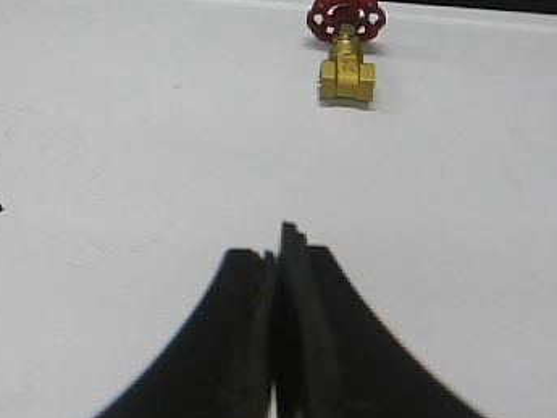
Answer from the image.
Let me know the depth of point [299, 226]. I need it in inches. Close to 17.0 in.
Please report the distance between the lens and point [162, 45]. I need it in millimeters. That's 526 mm.
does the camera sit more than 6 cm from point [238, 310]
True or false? true
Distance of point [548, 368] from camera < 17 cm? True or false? false
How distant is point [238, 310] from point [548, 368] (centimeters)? Approximately 31.7 cm.
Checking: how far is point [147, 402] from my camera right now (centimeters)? 7.9 cm or so.
